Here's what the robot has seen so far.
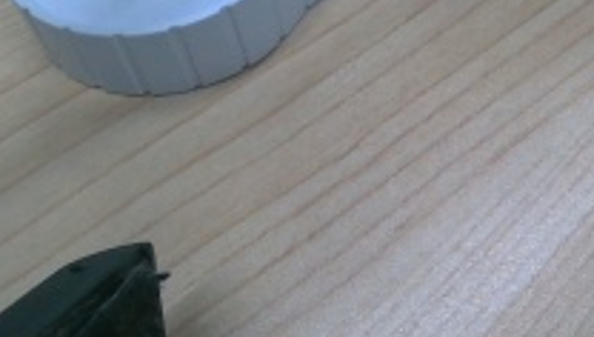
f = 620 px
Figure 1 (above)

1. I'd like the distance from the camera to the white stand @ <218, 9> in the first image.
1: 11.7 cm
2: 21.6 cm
1: 11.7 cm
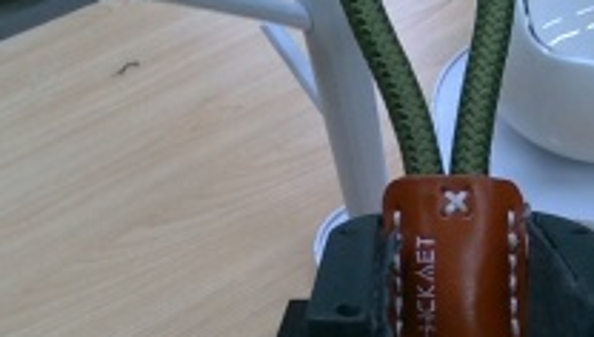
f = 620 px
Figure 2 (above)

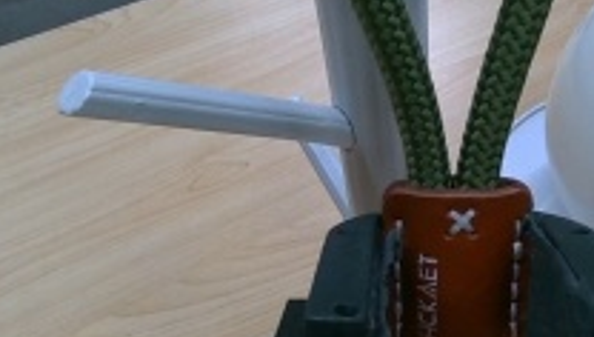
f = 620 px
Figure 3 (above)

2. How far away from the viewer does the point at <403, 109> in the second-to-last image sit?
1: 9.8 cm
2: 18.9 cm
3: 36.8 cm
1: 9.8 cm
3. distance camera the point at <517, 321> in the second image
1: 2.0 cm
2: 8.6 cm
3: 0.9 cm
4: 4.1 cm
2: 8.6 cm
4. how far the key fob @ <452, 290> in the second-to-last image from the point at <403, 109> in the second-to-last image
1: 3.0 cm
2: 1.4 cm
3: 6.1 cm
1: 3.0 cm
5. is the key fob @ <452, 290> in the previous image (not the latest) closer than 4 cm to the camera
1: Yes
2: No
2: No
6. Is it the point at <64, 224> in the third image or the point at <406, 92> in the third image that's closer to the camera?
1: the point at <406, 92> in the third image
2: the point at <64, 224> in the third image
1: the point at <406, 92> in the third image
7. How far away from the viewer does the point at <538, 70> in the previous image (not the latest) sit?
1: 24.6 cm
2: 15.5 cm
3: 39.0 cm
1: 24.6 cm
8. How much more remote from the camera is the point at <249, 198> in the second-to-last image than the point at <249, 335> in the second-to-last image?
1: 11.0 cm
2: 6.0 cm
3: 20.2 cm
2: 6.0 cm
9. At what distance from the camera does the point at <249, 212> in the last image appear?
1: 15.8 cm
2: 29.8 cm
2: 29.8 cm
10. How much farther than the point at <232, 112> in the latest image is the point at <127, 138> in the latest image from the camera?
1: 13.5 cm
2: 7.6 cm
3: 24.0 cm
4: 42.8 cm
3: 24.0 cm
